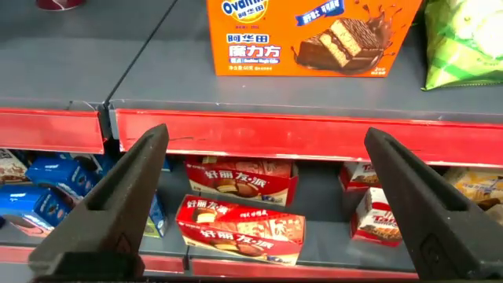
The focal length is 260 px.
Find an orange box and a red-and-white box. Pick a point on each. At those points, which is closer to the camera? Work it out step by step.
Orange box: at (280, 38), depth ≈ 23.9 cm
Red-and-white box: at (231, 228), depth ≈ 48.4 cm
Compare the depths: 23.9 < 48.4
Answer: orange box
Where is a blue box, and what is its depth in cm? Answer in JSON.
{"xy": [35, 211], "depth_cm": 48.6}
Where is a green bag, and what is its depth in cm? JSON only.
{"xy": [464, 20], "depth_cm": 23.5}
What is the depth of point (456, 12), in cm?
23.9
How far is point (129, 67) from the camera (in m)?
0.28
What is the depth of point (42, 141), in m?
0.25
